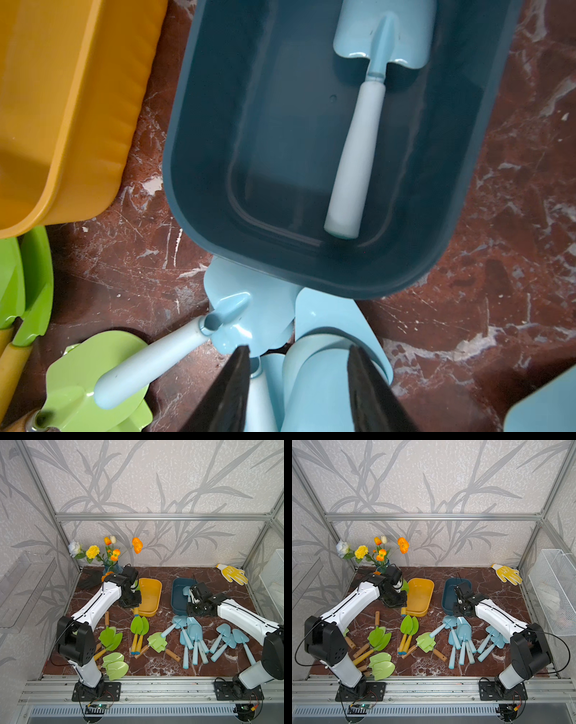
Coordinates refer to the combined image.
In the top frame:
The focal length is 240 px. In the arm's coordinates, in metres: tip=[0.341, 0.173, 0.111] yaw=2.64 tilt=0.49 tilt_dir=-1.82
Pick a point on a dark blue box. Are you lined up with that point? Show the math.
Dark blue box: at (191, 149)
Going straight down, the gripper lands at: (314, 293)
Error right in the picture ≈ -0.077 m
Error up in the picture ≈ 0.091 m
Picture right, in the arm's axes = (cos(yaw), sin(yaw)) = (cos(2.64), sin(2.64)) = (-0.877, 0.481)
Picture up, in the arm's axes = (-sin(yaw), cos(yaw)) = (-0.481, -0.877)
Move = error right * picture right + error up * picture up = -0.077 * (-0.877, 0.481) + 0.091 * (-0.481, -0.877) = (0.024, -0.117) m
Goal = tip + move = (0.341, 0.173) + (0.024, -0.117) = (0.365, 0.056) m
Length of the move = sqrt(0.024^2 + (-0.117)^2) = 0.119 m
Lined up (within 0.02 m)? 0.119 >= 0.02, so no
